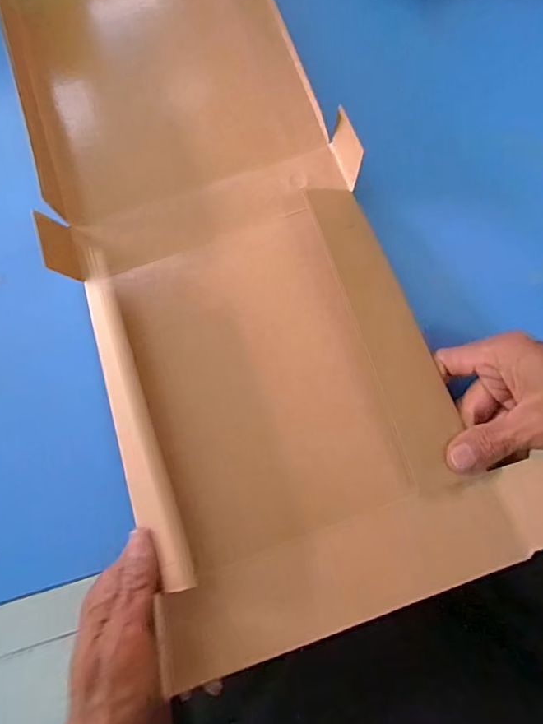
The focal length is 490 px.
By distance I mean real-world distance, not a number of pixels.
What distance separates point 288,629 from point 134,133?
1.224ft

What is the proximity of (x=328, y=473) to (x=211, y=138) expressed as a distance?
278 mm

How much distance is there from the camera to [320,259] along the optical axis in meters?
0.361

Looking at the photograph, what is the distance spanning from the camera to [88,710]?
0.888ft

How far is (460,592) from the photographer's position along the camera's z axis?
46.6 centimetres

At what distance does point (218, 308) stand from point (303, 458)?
122 millimetres

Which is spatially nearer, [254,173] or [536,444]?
[536,444]

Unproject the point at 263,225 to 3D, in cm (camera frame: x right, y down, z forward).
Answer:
(-0.6, -11.1, 37.1)

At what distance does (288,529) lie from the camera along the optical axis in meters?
0.317

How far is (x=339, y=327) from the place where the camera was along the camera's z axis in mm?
350

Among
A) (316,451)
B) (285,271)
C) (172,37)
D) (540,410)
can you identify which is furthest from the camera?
(172,37)

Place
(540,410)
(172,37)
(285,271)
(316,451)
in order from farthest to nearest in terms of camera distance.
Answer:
(172,37), (285,271), (316,451), (540,410)

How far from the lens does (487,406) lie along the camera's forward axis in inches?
12.88

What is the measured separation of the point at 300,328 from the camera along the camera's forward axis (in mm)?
353

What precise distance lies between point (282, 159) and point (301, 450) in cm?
22.8

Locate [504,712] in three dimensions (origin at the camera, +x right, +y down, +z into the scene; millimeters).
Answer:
(182, 268, 427)

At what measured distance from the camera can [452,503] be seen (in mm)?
312

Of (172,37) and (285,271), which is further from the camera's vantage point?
(172,37)

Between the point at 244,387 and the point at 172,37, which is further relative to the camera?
the point at 172,37

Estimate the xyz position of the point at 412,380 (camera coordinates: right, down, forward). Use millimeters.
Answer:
(93, 9, 329)

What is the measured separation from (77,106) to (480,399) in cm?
38.6

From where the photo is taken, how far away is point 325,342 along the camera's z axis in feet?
1.145
